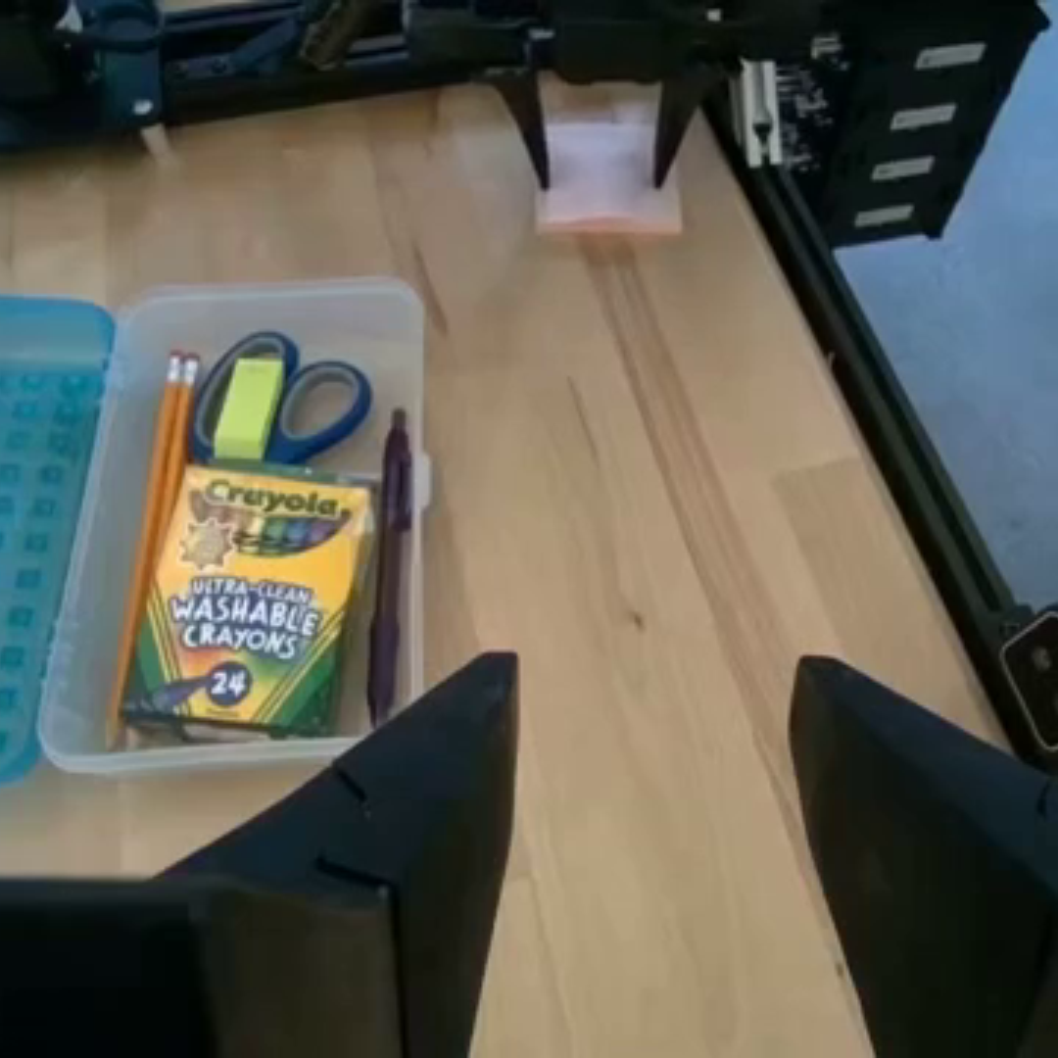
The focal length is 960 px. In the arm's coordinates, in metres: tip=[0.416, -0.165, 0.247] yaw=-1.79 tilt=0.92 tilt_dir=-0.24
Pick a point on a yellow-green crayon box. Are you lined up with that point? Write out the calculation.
Yellow-green crayon box: at (248, 615)
Spot straight below the gripper: (586, 994)
Offset right in the picture ≈ -0.124 m
Offset up in the picture ≈ 0.119 m
Picture right, in the arm's axes = (cos(yaw), sin(yaw)) = (cos(-1.79), sin(-1.79)) = (-0.217, -0.976)
Picture up, in the arm's axes = (-sin(yaw), cos(yaw)) = (0.976, -0.217)
Move = offset right · picture right + offset up · picture up = -0.124 · (-0.217, -0.976) + 0.119 · (0.976, -0.217) = (0.143, 0.095) m
Goal = tip + move = (0.416, -0.165) + (0.143, 0.095) = (0.559, -0.070) m
Length of the move = √(0.143² + 0.095²) = 0.172 m
Lined up (within 0.02 m)? 0.172 ≥ 0.02, so no
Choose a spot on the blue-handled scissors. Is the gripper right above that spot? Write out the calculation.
Blue-handled scissors: at (292, 445)
Spot straight below the gripper: (586, 994)
Offset right in the picture ≈ -0.127 m
Offset up in the picture ≈ 0.212 m
Picture right, in the arm's axes = (cos(yaw), sin(yaw)) = (cos(-1.79), sin(-1.79)) = (-0.217, -0.976)
Picture up, in the arm's axes = (-sin(yaw), cos(yaw)) = (0.976, -0.217)
Move = offset right · picture right + offset up · picture up = -0.127 · (-0.217, -0.976) + 0.212 · (0.976, -0.217) = (0.234, 0.078) m
Goal = tip + move = (0.416, -0.165) + (0.234, 0.078) = (0.650, -0.087) m
Length of the move = √(0.234² + 0.078²) = 0.247 m
Lined up (within 0.02 m)? 0.247 ≥ 0.02, so no
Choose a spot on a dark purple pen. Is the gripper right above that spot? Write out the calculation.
Dark purple pen: at (398, 456)
Spot straight below the gripper: (586, 994)
Offset right in the picture ≈ -0.078 m
Offset up in the picture ≈ 0.200 m
Picture right, in the arm's axes = (cos(yaw), sin(yaw)) = (cos(-1.79), sin(-1.79)) = (-0.217, -0.976)
Picture up, in the arm's axes = (-sin(yaw), cos(yaw)) = (0.976, -0.217)
Move = offset right · picture right + offset up · picture up = -0.078 · (-0.217, -0.976) + 0.200 · (0.976, -0.217) = (0.212, 0.033) m
Goal = tip + move = (0.416, -0.165) + (0.212, 0.033) = (0.628, -0.132) m
Length of the move = √(0.212² + 0.033²) = 0.215 m
Lined up (within 0.02 m)? 0.215 ≥ 0.02, so no
